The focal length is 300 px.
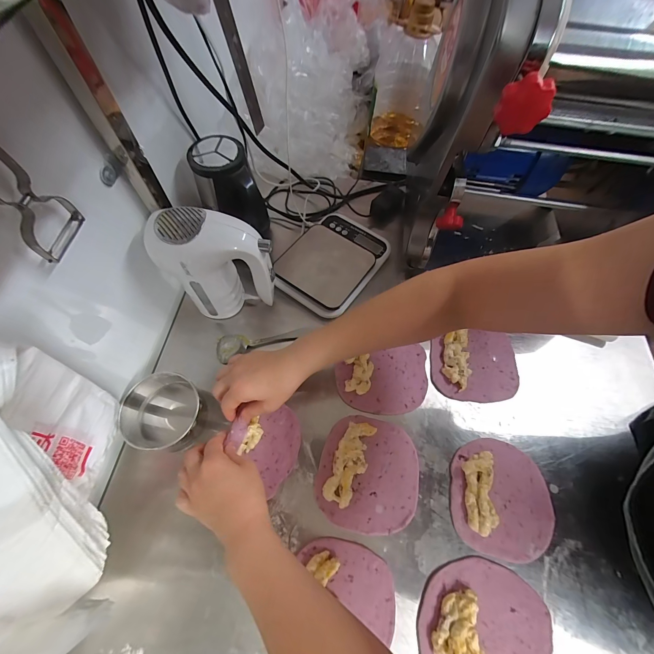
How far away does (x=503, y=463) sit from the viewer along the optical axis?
41.6cm

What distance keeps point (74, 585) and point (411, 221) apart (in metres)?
0.700

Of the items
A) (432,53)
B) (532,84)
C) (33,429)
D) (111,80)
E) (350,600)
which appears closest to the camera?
(532,84)

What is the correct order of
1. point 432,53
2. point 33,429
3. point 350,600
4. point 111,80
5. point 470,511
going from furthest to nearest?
point 432,53 > point 470,511 > point 350,600 > point 111,80 > point 33,429

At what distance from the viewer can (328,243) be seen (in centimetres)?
53.0

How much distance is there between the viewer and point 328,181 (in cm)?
65.1

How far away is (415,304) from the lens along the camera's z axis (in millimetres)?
319

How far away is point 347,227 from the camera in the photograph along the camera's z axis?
1.884 ft

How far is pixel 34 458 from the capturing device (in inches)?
8.41

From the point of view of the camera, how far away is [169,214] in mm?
357

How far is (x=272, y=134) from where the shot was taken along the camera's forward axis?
1.893ft

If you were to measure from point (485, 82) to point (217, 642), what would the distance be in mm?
647

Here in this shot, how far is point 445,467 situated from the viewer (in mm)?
415

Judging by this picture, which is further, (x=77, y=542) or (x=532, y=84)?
(x=77, y=542)

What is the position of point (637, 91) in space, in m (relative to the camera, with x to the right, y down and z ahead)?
(0.301, -0.228, 0.290)

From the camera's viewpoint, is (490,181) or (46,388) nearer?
(46,388)

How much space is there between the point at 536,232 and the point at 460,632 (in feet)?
2.361

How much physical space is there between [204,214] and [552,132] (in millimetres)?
409

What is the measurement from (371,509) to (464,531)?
0.121 metres

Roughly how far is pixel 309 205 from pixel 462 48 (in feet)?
1.310

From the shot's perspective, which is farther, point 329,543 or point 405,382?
point 405,382

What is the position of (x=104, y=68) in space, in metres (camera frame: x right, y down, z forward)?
(-0.222, -0.258, 0.298)

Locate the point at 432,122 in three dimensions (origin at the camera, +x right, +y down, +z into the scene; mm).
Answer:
(128, -247, 361)
